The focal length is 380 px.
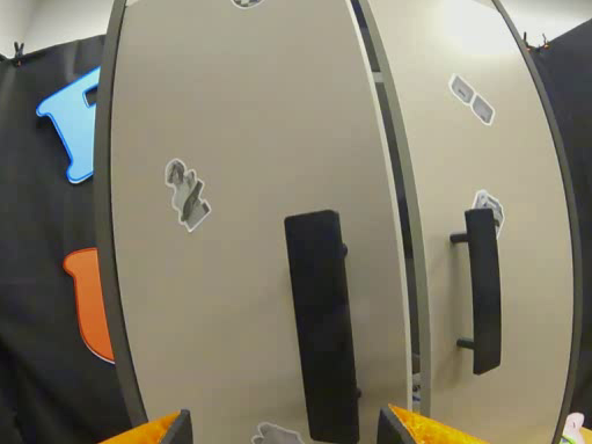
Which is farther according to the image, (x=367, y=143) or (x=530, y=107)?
(x=530, y=107)

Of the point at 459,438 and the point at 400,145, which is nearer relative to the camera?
the point at 459,438

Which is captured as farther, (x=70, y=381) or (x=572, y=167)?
(x=572, y=167)

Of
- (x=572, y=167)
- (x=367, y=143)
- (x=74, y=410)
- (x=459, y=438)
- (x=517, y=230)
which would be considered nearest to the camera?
(x=459, y=438)

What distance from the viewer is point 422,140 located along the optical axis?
0.23 m

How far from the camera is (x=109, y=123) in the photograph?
1.001 feet

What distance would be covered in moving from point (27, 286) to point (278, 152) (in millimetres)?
765

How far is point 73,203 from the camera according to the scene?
74.4 cm

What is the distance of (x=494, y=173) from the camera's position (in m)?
0.27

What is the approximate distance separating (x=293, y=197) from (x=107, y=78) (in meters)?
0.25

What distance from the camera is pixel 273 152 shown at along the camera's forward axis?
23.0 cm

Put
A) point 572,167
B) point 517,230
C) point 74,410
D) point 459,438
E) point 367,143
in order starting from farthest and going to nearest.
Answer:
point 572,167 > point 74,410 > point 517,230 > point 367,143 > point 459,438

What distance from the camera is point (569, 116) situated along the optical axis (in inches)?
37.59

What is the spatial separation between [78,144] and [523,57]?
34.70 inches

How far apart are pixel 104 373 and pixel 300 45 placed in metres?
0.82

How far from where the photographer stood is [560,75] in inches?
36.27

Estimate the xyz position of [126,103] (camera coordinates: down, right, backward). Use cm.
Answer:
(-12.6, -15.3, -29.9)

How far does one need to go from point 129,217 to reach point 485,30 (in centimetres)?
42.6

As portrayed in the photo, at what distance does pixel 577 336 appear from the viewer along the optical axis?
334mm

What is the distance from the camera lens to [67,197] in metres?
0.74

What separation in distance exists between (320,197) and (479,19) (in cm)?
33.4

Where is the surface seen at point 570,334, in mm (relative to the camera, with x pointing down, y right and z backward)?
(139, 322, -325)

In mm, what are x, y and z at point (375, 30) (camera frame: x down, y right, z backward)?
(-158, 57, -231)
